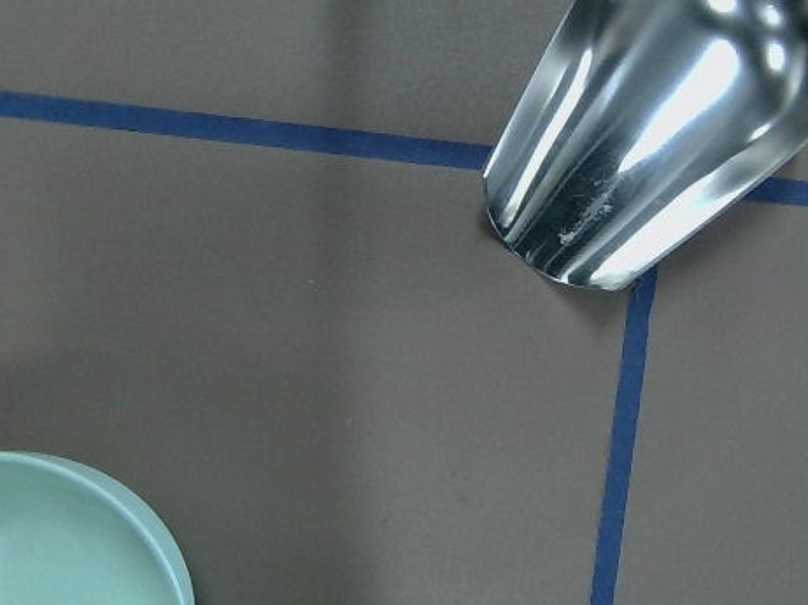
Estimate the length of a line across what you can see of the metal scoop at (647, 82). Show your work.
Physical size ≈ 9.5 cm
Endpoints: (556, 31), (785, 160)
Apparent size = sqrt((785 - 556)^2 + (160 - 31)^2) = 263 px
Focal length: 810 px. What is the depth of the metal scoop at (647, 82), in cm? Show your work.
Depth = focal length * physical size / apparent size = 810 * 9.5 / 263 = 29.3 cm
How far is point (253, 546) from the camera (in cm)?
34.0
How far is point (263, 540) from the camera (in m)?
0.339
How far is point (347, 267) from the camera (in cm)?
32.7
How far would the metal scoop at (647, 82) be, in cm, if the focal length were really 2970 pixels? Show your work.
Depth = focal length * physical size / apparent size = 2970 * 9.5 / 263 = 107.3 cm
